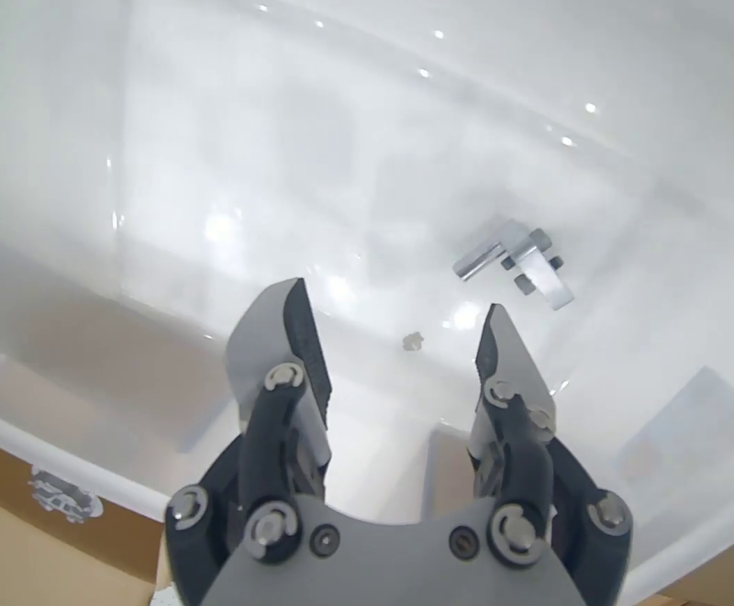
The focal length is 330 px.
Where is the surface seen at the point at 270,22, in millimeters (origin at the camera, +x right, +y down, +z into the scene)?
(-38, -111, 129)

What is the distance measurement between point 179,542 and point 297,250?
0.425 feet

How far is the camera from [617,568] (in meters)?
0.06

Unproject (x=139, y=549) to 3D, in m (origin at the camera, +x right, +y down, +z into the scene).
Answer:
(-0.190, 0.205, 0.261)

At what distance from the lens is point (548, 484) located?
6.7 centimetres

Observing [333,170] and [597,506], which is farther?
[333,170]

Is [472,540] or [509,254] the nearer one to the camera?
[472,540]

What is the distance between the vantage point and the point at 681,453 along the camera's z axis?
0.618ft

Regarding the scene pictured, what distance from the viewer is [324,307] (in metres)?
0.18

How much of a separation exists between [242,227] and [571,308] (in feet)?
0.56

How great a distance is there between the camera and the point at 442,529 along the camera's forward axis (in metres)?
0.06

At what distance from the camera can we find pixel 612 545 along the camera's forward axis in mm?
62

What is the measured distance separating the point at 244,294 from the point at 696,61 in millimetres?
226

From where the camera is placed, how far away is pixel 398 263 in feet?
0.54

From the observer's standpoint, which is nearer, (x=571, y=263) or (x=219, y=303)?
(x=571, y=263)

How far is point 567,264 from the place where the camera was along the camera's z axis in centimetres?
15.1

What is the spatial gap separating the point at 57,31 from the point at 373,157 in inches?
6.18

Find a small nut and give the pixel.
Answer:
(413, 341)
